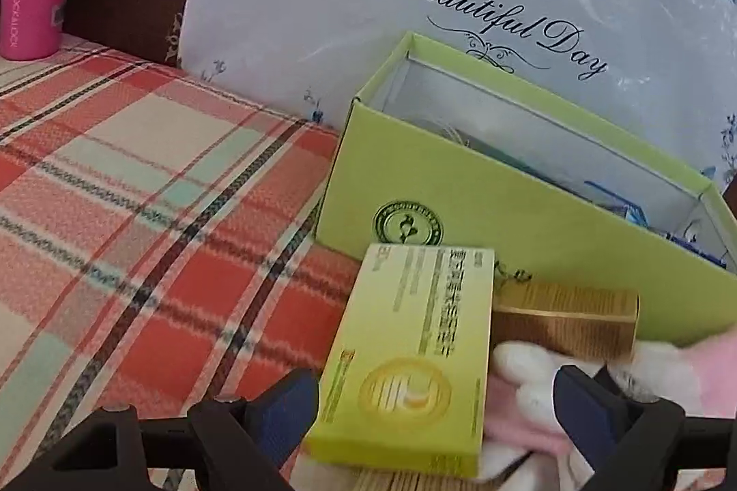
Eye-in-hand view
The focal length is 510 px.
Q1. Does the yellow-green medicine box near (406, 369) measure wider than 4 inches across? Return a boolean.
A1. False

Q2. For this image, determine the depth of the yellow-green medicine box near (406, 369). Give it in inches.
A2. 8

